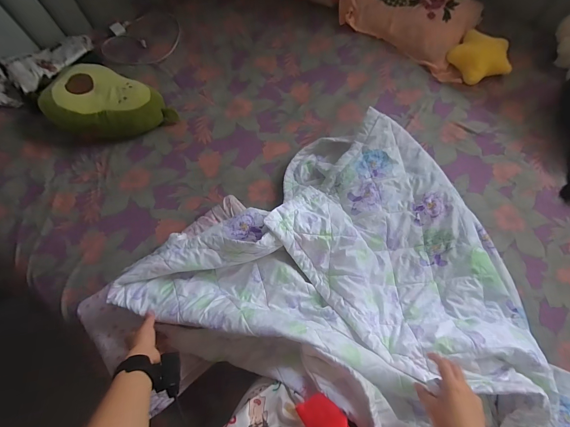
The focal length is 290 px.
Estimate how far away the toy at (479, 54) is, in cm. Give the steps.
Endpoints: (446, 57), (508, 57)
Real span ≈ 21.6 cm
Apparent span = 508 - 446 = 62 px
Distance = focal length * real span / apparent span = 290 * 21.6 / 62 = 101.0 cm
